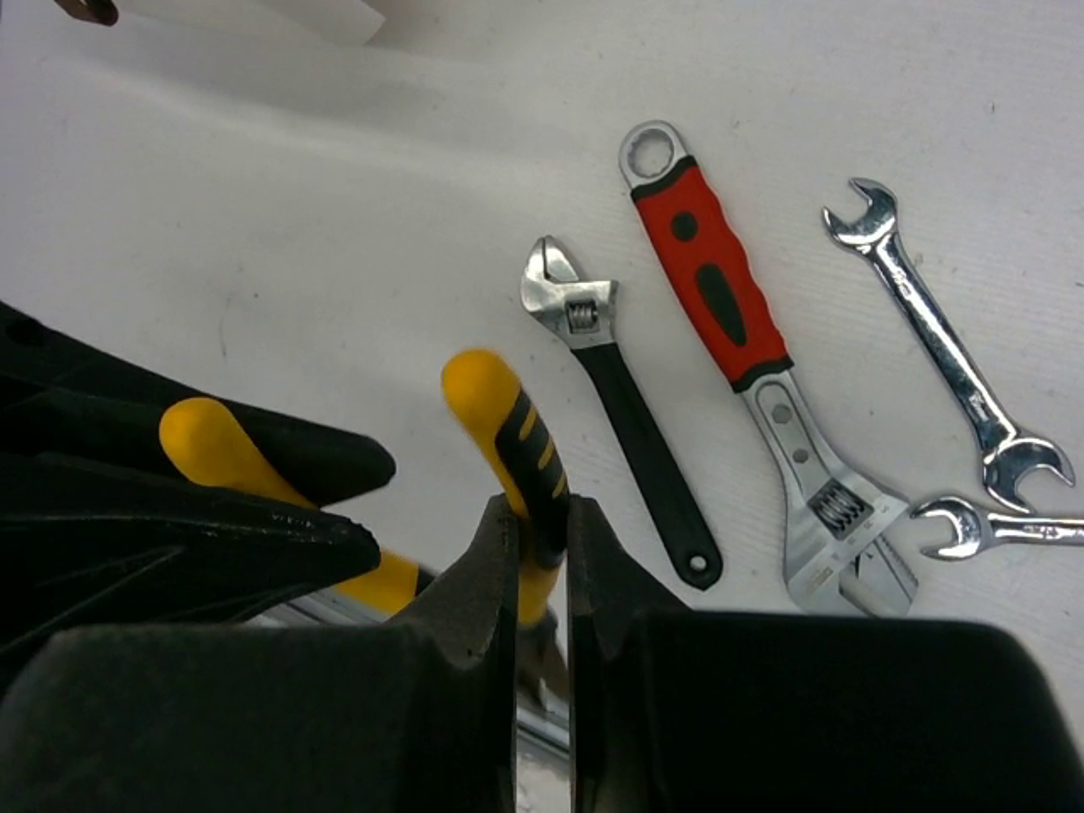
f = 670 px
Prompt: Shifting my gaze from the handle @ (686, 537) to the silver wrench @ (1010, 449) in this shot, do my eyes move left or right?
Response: Right.

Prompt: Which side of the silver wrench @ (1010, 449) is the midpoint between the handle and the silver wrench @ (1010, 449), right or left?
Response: Left.

